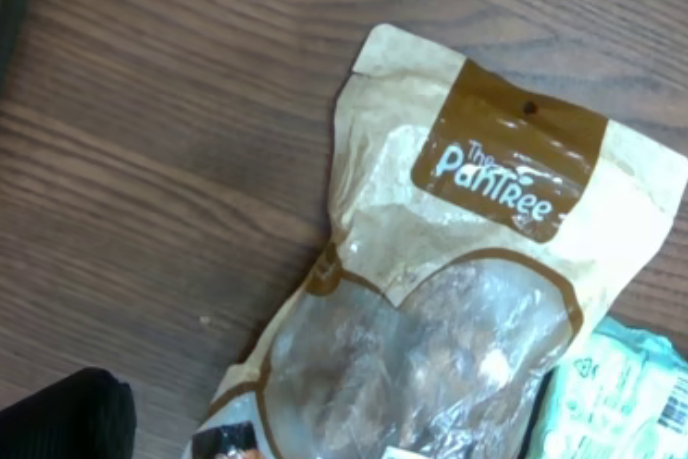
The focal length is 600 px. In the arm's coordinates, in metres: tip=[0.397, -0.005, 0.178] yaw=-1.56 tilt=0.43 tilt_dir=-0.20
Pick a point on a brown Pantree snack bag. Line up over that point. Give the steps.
Brown Pantree snack bag: at (502, 197)
Going straight down, the gripper lands at: (378, 263)
Gap right in the picture ≈ 0.052 m
Gap up in the picture ≈ 0.026 m
Picture right, in the arm's axes = (cos(yaw), sin(yaw)) = (cos(-1.56), sin(-1.56)) = (0.011, -1.000)
Picture up, in the arm's axes = (-sin(yaw), cos(yaw)) = (1.000, 0.011)
Move = gap right × picture right + gap up × picture up = 0.052 × (0.011, -1.000) + 0.026 × (1.000, 0.011) = (0.027, -0.052) m
Goal = tip + move = (0.397, -0.005) + (0.027, -0.052) = (0.424, -0.057) m
Distance to move = √(0.027² + (-0.052)²) = 0.059 m
Already lined up (within 0.02 m)? 0.059 ≥ 0.02, so no
